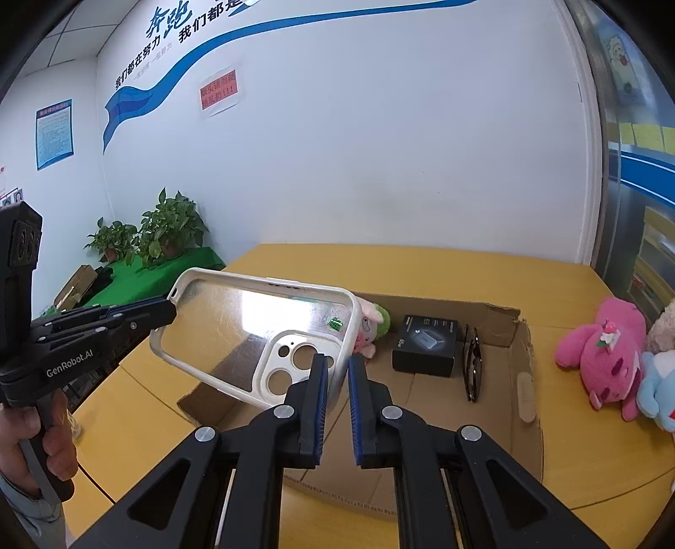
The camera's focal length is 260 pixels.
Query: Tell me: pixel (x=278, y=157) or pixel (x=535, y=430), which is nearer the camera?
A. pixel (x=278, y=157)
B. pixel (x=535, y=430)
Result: B
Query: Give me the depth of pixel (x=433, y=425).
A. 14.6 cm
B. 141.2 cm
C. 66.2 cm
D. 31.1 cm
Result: D
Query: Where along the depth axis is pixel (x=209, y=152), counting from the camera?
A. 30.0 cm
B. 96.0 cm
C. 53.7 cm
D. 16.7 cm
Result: B
